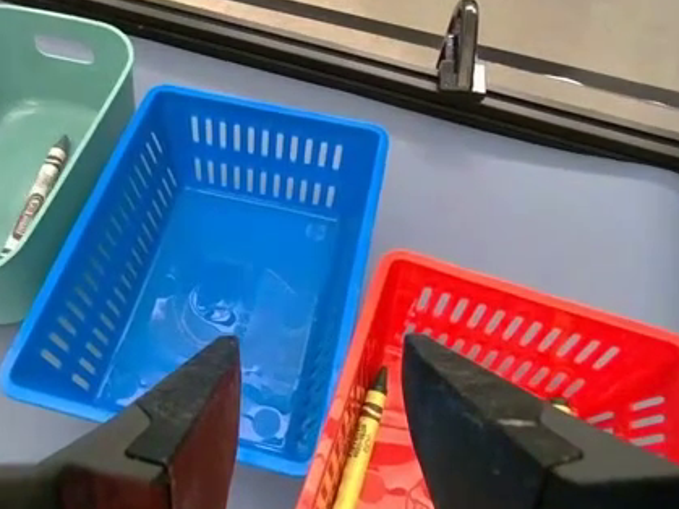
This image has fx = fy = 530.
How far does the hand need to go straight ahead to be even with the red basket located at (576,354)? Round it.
Something like 8 centimetres.
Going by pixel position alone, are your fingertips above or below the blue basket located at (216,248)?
The fingertips appear below the blue basket located at (216,248) in the picture.
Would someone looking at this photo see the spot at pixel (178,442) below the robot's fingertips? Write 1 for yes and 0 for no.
1.
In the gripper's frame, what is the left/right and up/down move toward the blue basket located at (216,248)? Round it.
You'd move 4 centimetres left and 3 centimetres down.
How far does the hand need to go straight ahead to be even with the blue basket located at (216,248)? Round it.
Something like 16 centimetres.
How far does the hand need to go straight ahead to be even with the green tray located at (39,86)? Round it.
Something like 22 centimetres.
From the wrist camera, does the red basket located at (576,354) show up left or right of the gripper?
For the red basket located at (576,354), it's right.
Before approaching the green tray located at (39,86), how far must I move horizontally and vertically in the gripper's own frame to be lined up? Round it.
You'd move 15 centimetres left and 5 centimetres up.
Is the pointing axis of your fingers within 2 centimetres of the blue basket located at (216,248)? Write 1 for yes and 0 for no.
0
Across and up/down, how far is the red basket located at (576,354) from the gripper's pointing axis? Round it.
Go 10 centimetres right and 4 centimetres down.
